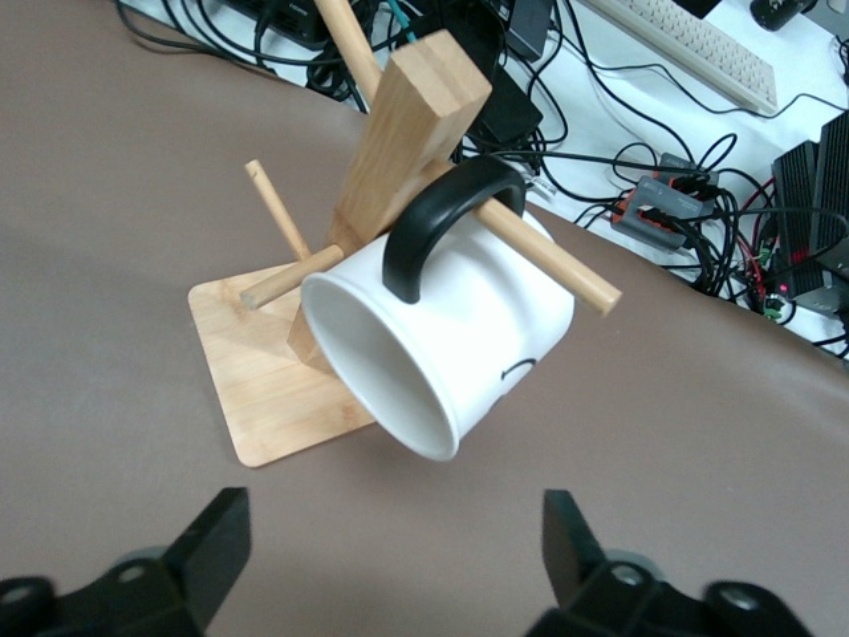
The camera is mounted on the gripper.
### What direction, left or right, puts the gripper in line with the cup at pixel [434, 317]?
right

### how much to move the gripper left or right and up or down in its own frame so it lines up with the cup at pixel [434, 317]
1.2 cm right and 6.2 cm up

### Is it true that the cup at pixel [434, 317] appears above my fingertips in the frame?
yes

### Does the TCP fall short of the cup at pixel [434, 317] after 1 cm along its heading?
yes

